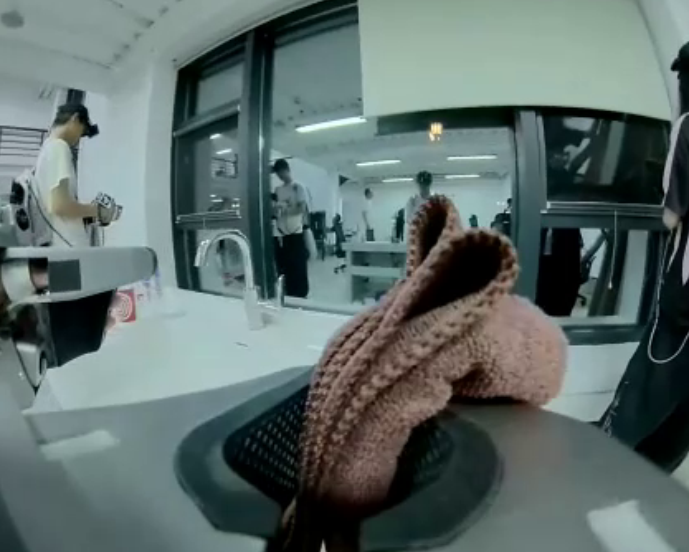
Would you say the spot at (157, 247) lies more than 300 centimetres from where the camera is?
no
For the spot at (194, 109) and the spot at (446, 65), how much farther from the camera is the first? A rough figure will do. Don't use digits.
ninety-three centimetres
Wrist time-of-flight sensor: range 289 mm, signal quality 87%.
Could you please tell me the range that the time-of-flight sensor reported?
The time-of-flight sensor reported a range of 289 mm.
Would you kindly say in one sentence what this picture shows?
The picture shows a pinkish-brown cloth close to the camera in front of a white counter with a faucet, with people and dark-framed windows in the background.
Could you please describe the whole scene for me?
A pinkish-brown knitted cloth is bunched up in the foreground, over a dark perforated piece on a grey surface. Behind it are a white counter with a curved silver faucet and dark-framed windows with a pale blind pulled partly down. Several people are standing around the bright indoor space, including one on the left wearing a headset and a white shirt.
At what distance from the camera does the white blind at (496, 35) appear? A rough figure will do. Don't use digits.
seventy-five centimetres
